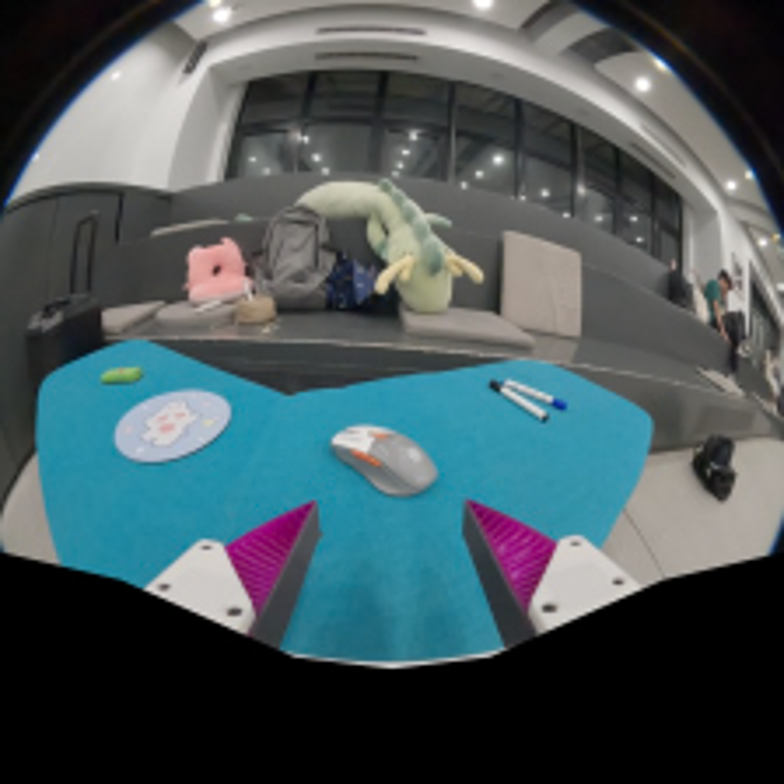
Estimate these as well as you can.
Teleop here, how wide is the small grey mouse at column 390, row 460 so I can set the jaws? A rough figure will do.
about 6cm
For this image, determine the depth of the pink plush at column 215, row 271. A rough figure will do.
about 113cm
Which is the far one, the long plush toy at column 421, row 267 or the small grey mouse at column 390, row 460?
the long plush toy
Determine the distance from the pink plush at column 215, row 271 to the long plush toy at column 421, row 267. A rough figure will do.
about 91cm
